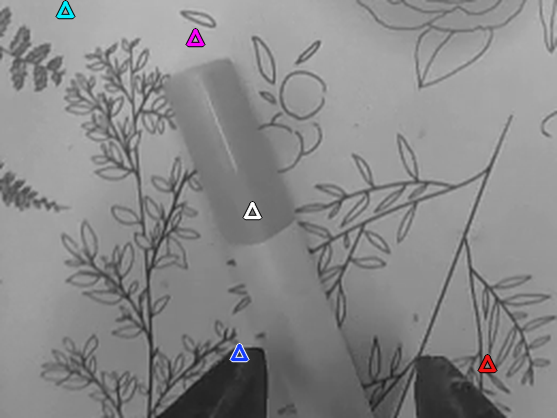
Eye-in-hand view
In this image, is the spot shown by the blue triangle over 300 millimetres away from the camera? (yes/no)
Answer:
No
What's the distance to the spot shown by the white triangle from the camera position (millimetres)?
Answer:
Roughly 145 millimetres
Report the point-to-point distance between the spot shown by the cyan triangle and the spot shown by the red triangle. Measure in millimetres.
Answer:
Roughly 100 millimetres
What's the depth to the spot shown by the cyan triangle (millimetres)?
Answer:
Roughly 145 millimetres
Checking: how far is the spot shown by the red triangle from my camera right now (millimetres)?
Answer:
Roughly 160 millimetres
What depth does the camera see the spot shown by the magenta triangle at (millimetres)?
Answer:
Roughly 147 millimetres
